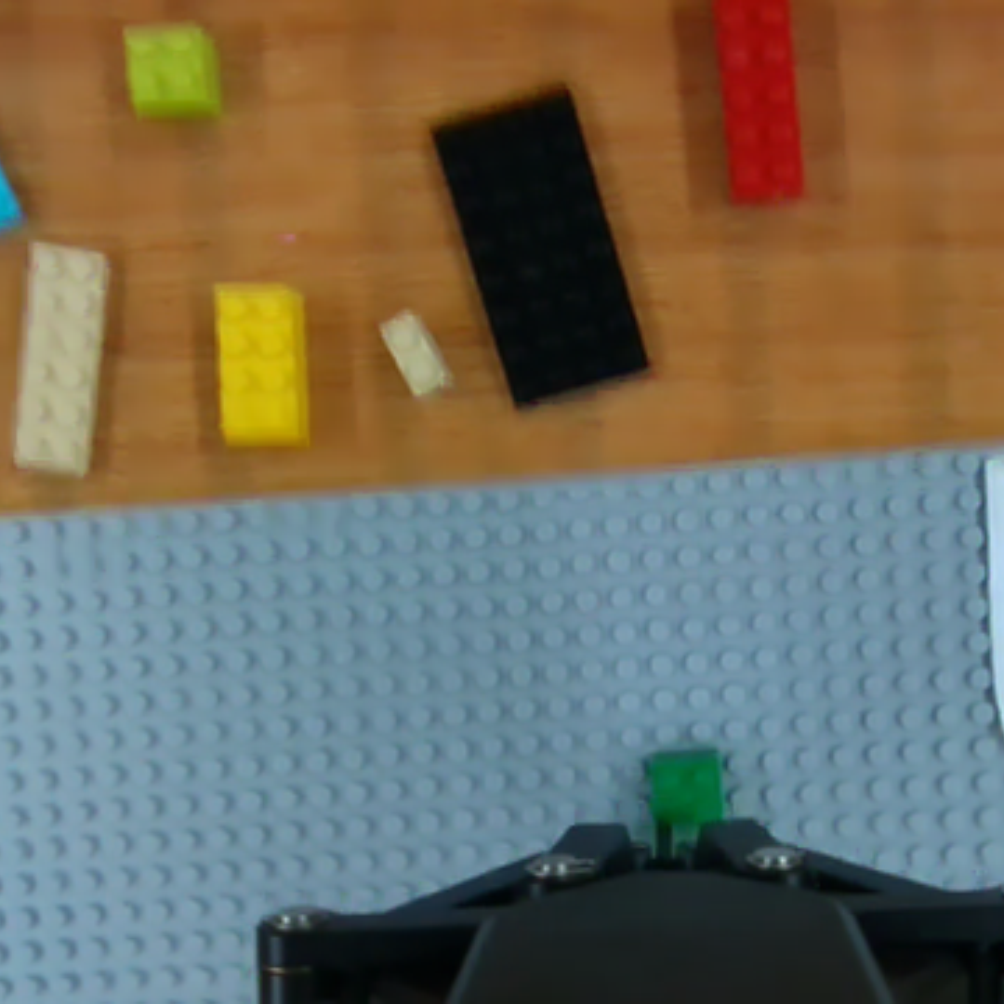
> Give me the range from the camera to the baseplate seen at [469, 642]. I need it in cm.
Somewhere near 29cm.
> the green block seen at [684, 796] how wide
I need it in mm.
Approximately 17mm.
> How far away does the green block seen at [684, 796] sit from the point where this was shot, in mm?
Around 280mm.
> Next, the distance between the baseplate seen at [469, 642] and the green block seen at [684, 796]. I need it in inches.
About 2in, straight-line.
